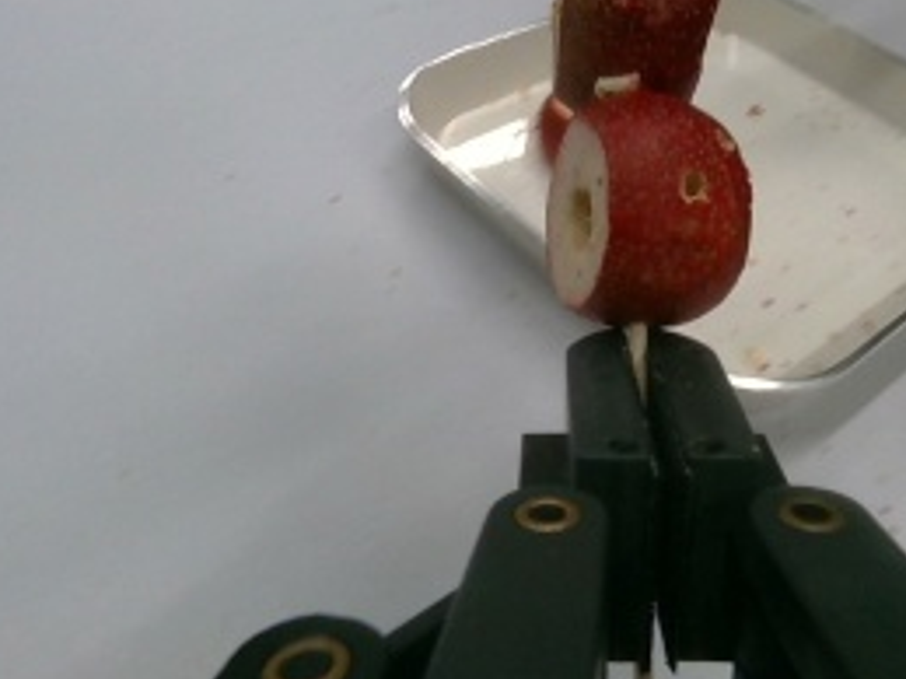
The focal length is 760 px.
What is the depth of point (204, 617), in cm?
13.9
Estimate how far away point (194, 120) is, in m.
0.23
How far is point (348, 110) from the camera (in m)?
0.24
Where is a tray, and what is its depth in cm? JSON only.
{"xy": [904, 180], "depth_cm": 23.2}
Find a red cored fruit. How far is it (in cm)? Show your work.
Position in the image: (652, 183)
Edge pixels: (648, 92), (648, 323)
Size in pixels = 323 - 92 = 231 px
Physical size: about 2.9 cm
Distance = focal length * physical size / size in pixels = 760 * 2.9 / 231 = 9.5 cm
